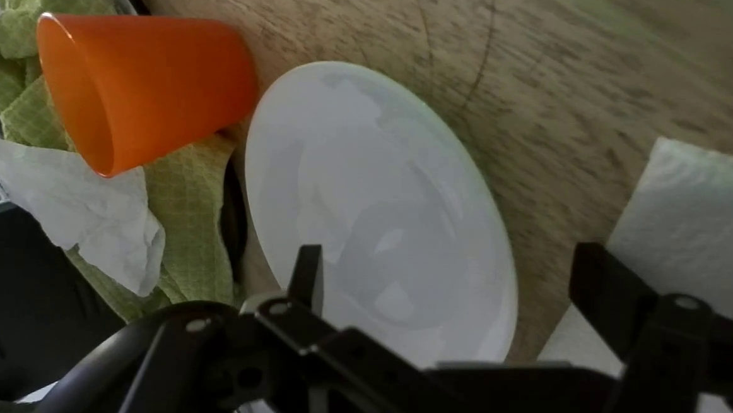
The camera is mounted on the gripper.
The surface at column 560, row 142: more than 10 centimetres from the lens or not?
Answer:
yes
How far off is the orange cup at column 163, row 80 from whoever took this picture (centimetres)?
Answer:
20.9 centimetres
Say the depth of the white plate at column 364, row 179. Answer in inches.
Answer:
8.3 inches
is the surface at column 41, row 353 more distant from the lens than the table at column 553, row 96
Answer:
yes
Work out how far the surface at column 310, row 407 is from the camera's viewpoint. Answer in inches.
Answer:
3.9 inches
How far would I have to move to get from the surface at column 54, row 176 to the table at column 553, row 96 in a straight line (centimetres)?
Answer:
32.2 centimetres
